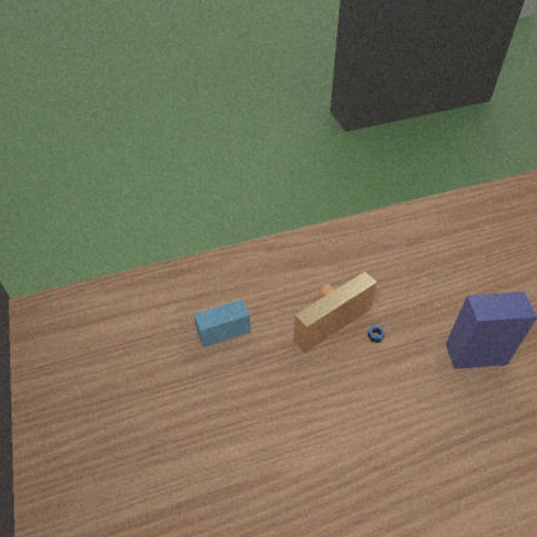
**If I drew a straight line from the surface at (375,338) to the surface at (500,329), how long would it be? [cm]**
About 25.4 cm

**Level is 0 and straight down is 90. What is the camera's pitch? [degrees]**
About 49 degrees

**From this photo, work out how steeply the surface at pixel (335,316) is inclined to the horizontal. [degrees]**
About 89 degrees

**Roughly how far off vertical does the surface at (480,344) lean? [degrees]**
About 0 degrees

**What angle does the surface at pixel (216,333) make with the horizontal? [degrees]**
About 89 degrees

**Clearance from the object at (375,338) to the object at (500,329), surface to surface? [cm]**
About 13.1 cm

